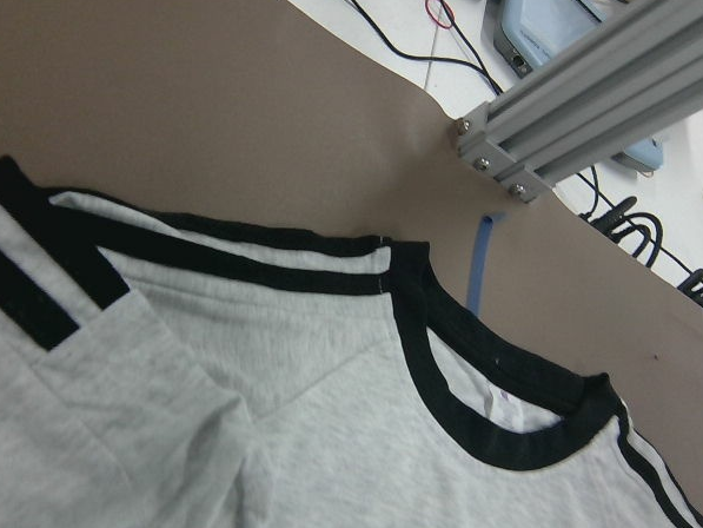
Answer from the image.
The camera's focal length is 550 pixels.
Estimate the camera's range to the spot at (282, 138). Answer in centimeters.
Somewhere near 27.0 centimeters.

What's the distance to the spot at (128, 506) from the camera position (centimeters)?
Estimated at 17.9 centimeters.

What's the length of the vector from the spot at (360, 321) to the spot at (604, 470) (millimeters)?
It's about 186 millimeters.

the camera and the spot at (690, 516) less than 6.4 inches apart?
no

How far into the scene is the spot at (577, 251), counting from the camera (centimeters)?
I'd say 39.4 centimeters.

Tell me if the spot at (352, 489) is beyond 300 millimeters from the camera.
no

